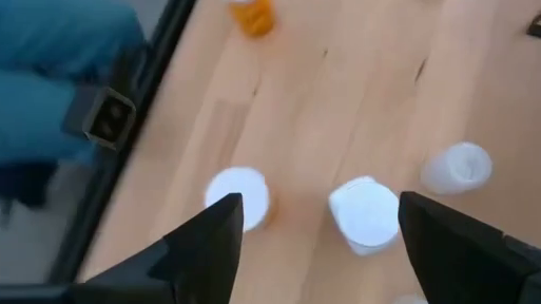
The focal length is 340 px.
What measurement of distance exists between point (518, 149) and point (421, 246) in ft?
0.809

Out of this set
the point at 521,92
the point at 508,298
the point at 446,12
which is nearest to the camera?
the point at 508,298

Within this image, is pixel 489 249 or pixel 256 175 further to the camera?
pixel 256 175

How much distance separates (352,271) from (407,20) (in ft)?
0.763

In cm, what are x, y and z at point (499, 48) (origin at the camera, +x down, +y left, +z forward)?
(-9.3, -20.6, 29.2)

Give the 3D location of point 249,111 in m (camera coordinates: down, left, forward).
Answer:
(-0.038, 0.019, 0.322)

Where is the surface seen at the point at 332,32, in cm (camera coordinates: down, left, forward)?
(-11.4, -6.0, 32.4)

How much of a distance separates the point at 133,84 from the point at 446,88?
0.287 metres

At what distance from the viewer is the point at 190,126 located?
33.0cm

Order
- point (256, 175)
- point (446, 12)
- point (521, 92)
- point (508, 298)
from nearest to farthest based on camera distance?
point (508, 298) < point (256, 175) < point (521, 92) < point (446, 12)

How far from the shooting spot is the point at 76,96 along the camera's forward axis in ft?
0.960

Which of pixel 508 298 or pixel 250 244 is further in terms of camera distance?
pixel 250 244

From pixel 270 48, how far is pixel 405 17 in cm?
13.1

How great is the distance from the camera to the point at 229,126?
32.2cm

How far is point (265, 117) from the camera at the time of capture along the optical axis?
0.317m

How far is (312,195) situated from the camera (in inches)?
11.61

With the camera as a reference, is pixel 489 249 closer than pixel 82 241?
Yes

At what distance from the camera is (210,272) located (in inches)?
2.98

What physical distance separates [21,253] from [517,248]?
99.3 cm

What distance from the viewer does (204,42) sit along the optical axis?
346 mm

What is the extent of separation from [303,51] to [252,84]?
0.058 metres

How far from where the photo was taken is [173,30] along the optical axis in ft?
1.159

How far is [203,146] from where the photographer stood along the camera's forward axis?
323 millimetres
